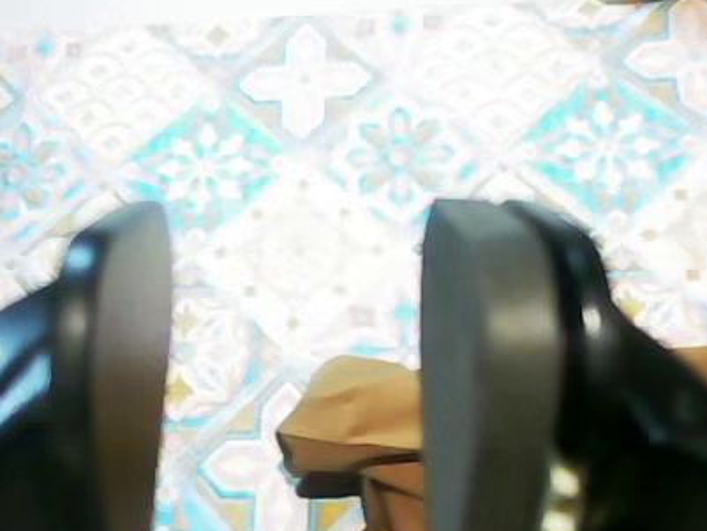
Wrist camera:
Could you check which is nearer to the camera, the point at (365, 433) or the point at (55, 374)? The point at (55, 374)
Quick one: depth of the point at (16, 452)? No need to be exact. 0.08 m
Can you tell if the point at (323, 411) is closer to the camera than the point at (533, 113)? True or false? True
